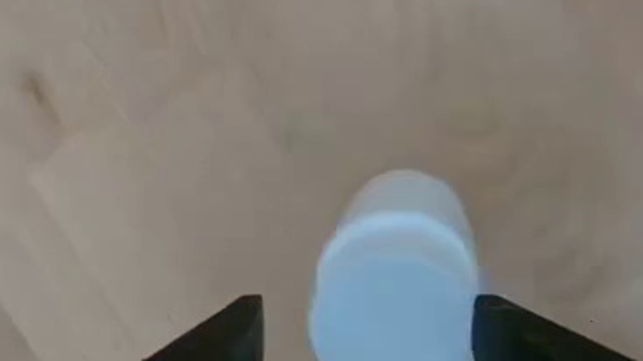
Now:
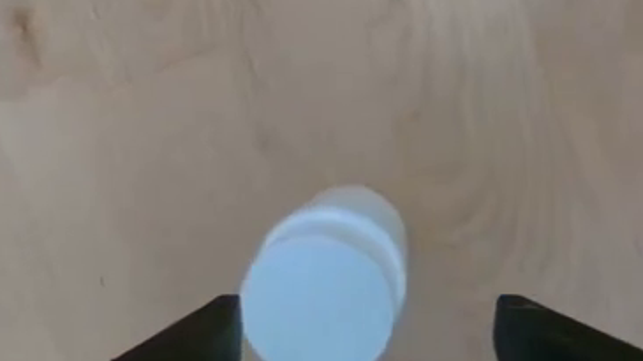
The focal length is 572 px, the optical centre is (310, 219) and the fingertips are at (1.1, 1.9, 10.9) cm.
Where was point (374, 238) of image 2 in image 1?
[430, 231]
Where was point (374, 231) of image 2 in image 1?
[428, 224]
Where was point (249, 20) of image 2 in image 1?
[242, 24]
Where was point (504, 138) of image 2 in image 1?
[537, 78]
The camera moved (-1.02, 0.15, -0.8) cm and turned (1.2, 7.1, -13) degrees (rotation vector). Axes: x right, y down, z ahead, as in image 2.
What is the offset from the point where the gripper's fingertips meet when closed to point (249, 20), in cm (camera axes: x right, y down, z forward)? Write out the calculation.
Same point in image 1: (242, 24)
Lens distortion: small
With the camera's turn undone = (242, 24) rotated by (-1.2, -7.1, 13) degrees = (215, 15)
Shift in x = 215 - 249 = -34 px
Pixels from centre = 215 - 310 = -95 px
Depth = (focal length × move right - pixels from centre × move ahead) / shift = (572 × (-1.02) - (-95) × (-0.8)) / (-34) = (-583.44 - 76) / (-34) = -659.44 / (-34) = 19.4 cm
Right of the camera = (x - centre x) × depth / focal length = (249 - 310) × 19.4 / 572 = -2.1 cm
Down from the camera = (y - centre y) × depth / focal length = (20 - 219) × 19.4 / 572 = -6.7 cm
Offset = (right, down, depth) - fingertips = (-2.1, -6.7, 19.4) - (1.1, 1.9, 10.9) = (-3.2, -8.6, 8.5) cm
Between the fingers? no
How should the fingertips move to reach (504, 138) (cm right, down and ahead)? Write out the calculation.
Same point in image 1: (537, 78)
Lens distortion: small
With the camera's turn undone = (537, 78) rotated by (-1.2, -7.1, 13) degrees = (481, 141)
Shift in x = 481 - 504 = -23 px
Pixels from centre = 481 - 310 = 171 px
Depth = (focal length × move right - pixels from centre × move ahead) / shift = (572 × (-1.02) - 171 × (-0.8)) / (-23) = (-583.44 - (-136.8)) / (-23) = -446.64 / (-23) = 19.4 cm
Right of the camera = (x - centre x) × depth / focal length = (504 - 310) × 19.4 / 572 = 6.6 cm
Down from the camera = (y - centre y) × depth / focal length = (138 - 219) × 19.4 / 572 = -2.7 cm
Offset = (right, down, depth) - fingertips = (6.6, -2.7, 19.4) - (1.1, 1.9, 10.9) = (5.5, -4.6, 8.5) cm
Between the fingers? no
